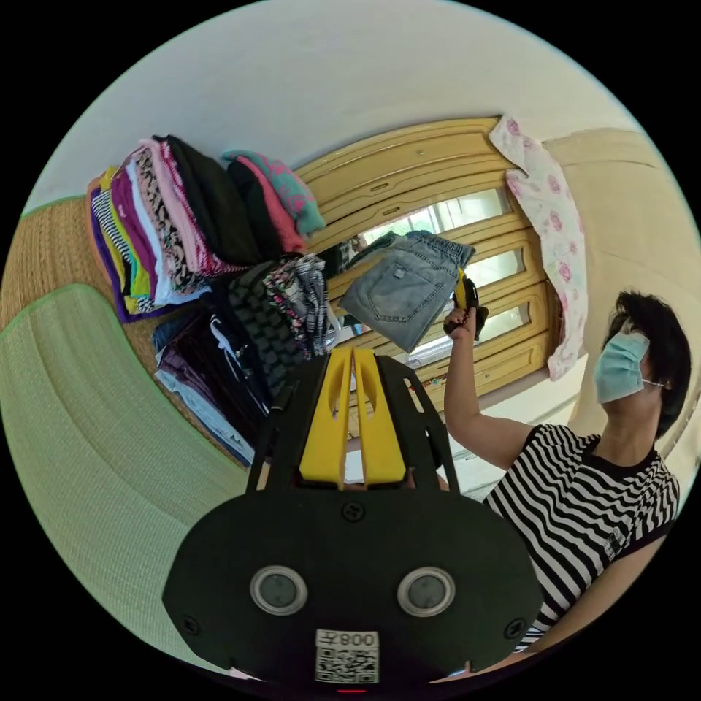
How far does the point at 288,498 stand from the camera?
1.94 inches

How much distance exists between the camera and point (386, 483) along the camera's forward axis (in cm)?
6.2

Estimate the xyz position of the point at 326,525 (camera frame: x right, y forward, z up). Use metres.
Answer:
(-0.008, 0.044, -0.044)

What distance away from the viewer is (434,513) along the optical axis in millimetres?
45

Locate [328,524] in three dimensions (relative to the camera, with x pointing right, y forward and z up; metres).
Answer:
(-0.007, 0.044, -0.044)

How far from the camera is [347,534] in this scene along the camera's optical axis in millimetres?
42

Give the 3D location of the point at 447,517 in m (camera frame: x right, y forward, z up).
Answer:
(0.026, 0.044, -0.045)

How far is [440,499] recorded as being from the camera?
0.160ft

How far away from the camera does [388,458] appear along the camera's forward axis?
67mm

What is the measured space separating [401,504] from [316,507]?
2.4 cm

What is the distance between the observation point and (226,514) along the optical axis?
0.140 ft

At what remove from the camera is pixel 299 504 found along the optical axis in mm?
48

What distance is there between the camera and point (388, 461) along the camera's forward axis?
0.07 m
